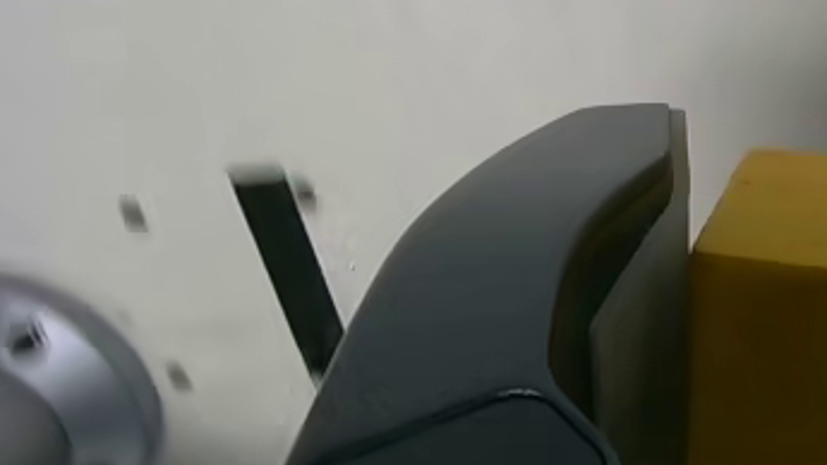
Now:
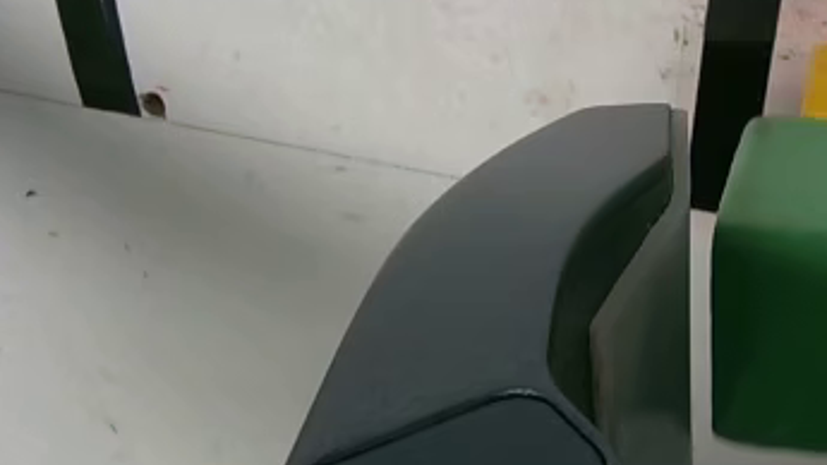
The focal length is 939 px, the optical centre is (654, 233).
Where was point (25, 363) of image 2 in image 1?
out of view
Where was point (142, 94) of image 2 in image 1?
out of view
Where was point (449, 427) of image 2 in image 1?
on the gripper
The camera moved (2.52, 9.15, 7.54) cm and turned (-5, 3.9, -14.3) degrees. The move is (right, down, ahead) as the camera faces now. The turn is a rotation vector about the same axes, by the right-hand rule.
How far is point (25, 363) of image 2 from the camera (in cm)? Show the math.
Same point in image 1: out of view, so can't triangulate
Estimated depth ≈ 35.8 cm
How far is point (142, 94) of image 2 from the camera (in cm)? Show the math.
Same point in image 1: out of view, so can't triangulate
Estimated depth ≈ 28.4 cm
